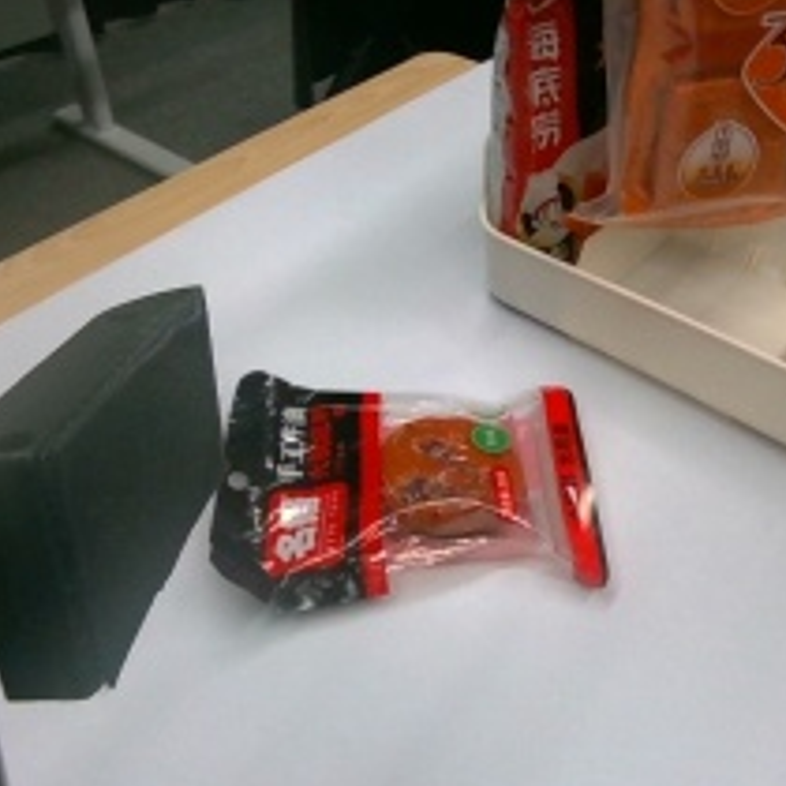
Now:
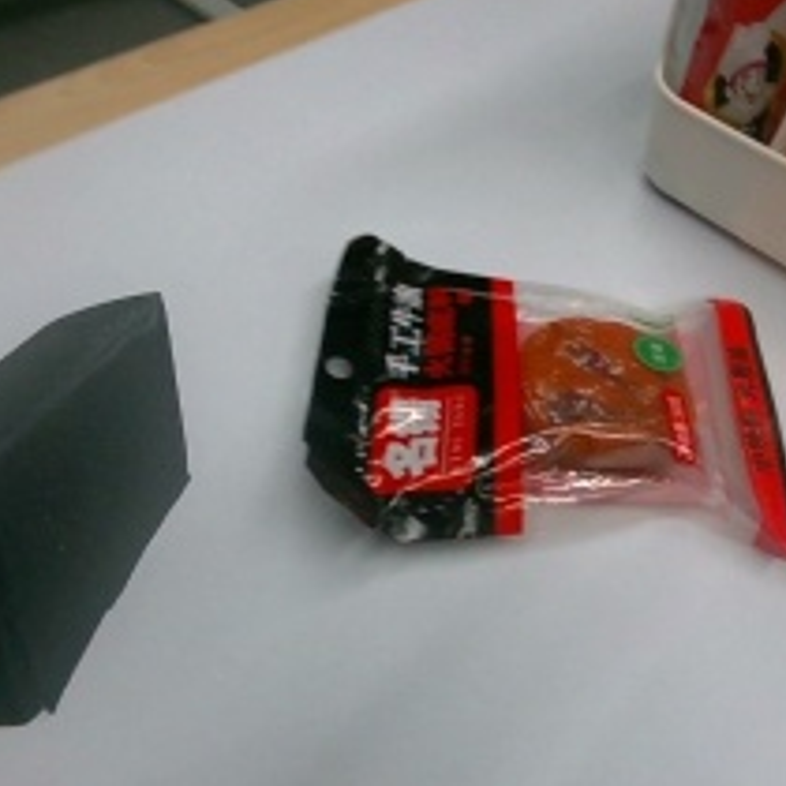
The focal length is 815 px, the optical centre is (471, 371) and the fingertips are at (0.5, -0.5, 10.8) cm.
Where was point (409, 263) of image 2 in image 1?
[295, 389]
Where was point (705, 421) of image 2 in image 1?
[536, 486]
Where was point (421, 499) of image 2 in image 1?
[304, 576]
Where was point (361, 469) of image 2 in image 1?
[257, 559]
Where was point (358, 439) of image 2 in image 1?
[254, 535]
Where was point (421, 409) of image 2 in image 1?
[304, 506]
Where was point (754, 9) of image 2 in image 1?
[540, 161]
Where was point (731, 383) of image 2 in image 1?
[555, 454]
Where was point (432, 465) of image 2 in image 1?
[312, 549]
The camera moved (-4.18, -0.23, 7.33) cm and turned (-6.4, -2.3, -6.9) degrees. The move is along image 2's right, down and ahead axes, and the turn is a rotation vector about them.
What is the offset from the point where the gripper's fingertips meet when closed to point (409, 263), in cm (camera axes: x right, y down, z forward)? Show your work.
Match in image 1: (295, 389)
Lens distortion: small
Without the rotation = (295, 389) rotated by (6.4, 2.3, 6.9) degrees = (333, 279)
Parallax in x = 333 − 409 = -76 px
Pixels from centre = 333 − 471 = -138 px
Depth = (focal length × move right − pixels from centre × move ahead) ÷ parallax = (815 × (-4.18) − (-138) × 7.33) ÷ (-76) = (-3406.7 − (-1011.54)) ÷ (-76) = -2395.16 ÷ (-76) = 31.5 cm
Right of the camera = (x − centre x) × depth ÷ focal length = (409 − 471) × 31.5 ÷ 815 = -2.4 cm
Down from the camera = (y − centre y) × depth ÷ focal length = (263 − 371) × 31.5 ÷ 815 = -4.2 cm
From the fingertips = (right, down, depth) − fingertips = (-2.4, -4.2, 31.5) − (0.5, -0.5, 10.8) = (-2.9, -3.7, 20.7) cm
Would closing now pinch that exact spot? no
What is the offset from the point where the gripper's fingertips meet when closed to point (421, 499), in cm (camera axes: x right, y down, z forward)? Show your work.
Match in image 1: (304, 576)
Lens distortion: small
Without the rotation = (304, 576) rotated by (6.4, 2.3, 6.9) degrees = (323, 462)
Parallax in x = 323 − 421 = -98 px
Pixels from centre = 323 − 471 = -148 px
Depth = (focal length × move right − pixels from centre × move ahead) ÷ parallax = (815 × (-4.18) − (-148) × 7.33) ÷ (-98) = (-3406.7 − (-1084.84)) ÷ (-98) = -2321.86 ÷ (-98) = 23.7 cm
Right of the camera = (x − centre x) × depth ÷ focal length = (421 − 471) × 23.7 ÷ 815 = -1.5 cm
Down from the camera = (y − centre y) × depth ÷ focal length = (499 − 371) × 23.7 ÷ 815 = 3.7 cm
From the fingertips = (right, down, depth) − fingertips = (-1.5, 3.7, 23.7) − (0.5, -0.5, 10.8) = (-2.0, 4.2, 12.9) cm
Would closing now pinch that exact spot? no
